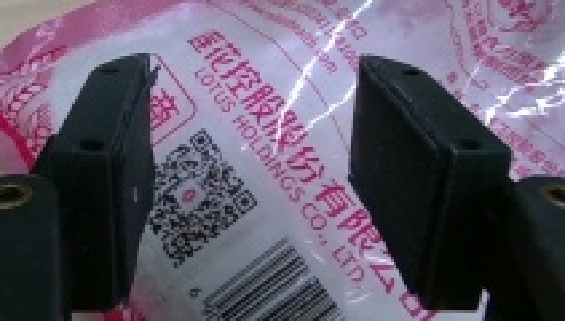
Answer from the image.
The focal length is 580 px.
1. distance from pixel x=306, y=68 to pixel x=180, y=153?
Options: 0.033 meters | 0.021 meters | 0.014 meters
0.033 meters
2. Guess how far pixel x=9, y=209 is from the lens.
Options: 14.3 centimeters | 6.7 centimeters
6.7 centimeters
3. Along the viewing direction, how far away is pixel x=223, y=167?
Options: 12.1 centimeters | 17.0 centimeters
12.1 centimeters
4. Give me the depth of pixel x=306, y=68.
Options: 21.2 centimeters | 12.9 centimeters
12.9 centimeters
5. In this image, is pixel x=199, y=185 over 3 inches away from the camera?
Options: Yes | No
Yes
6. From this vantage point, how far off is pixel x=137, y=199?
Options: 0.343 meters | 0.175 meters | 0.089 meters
0.089 meters
